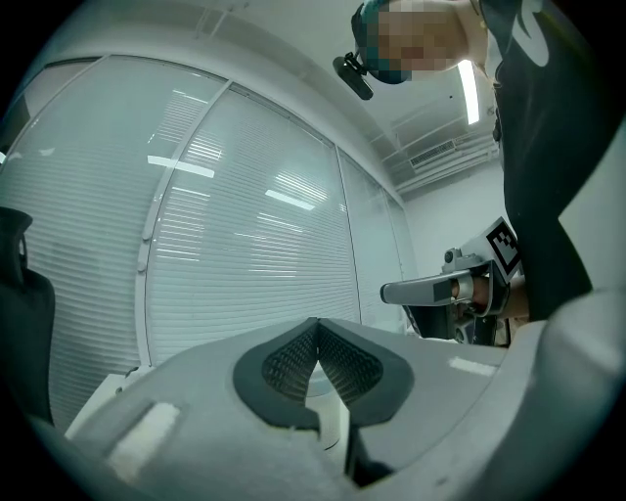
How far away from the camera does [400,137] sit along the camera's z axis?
6.897ft

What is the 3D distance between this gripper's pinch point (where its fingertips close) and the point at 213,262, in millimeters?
523

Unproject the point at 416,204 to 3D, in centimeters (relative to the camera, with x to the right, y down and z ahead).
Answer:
(214.1, -93.3, 267.2)

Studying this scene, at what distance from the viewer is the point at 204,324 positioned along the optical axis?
0.40m

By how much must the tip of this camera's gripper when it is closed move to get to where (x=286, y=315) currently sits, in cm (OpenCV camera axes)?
(-13.3, 24.2, 50.8)

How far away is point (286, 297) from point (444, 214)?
3201 millimetres

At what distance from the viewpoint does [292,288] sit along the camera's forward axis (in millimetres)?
677

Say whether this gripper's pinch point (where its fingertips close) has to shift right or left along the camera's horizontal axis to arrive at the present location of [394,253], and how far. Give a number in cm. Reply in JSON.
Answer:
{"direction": "right", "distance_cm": 99.6}

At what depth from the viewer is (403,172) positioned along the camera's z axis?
2662 mm

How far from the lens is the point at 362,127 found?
2073 millimetres

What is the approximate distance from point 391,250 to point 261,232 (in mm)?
1548

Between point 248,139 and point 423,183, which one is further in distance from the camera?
point 423,183

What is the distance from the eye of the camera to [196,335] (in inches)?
14.64

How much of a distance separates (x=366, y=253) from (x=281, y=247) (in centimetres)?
78.5

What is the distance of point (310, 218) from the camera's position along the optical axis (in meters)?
0.86

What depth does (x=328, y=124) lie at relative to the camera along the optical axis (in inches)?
54.72

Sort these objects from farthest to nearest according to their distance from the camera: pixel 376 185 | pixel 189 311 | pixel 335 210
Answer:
1. pixel 376 185
2. pixel 335 210
3. pixel 189 311

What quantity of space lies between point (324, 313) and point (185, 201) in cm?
82.1

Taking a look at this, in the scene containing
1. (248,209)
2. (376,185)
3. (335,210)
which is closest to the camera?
(248,209)

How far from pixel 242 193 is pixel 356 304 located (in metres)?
0.96

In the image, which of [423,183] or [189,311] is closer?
[189,311]

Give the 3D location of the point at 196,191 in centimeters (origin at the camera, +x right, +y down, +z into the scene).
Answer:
(-46.4, -22.9, 46.7)

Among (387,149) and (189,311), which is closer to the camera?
(189,311)

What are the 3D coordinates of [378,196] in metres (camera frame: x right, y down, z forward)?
(0.850, -0.710, 1.814)

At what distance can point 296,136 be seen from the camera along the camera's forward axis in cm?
98.0

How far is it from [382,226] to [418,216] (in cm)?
167.8

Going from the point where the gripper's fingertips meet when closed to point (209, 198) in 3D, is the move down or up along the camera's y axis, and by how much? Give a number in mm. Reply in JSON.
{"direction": "up", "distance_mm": 260}
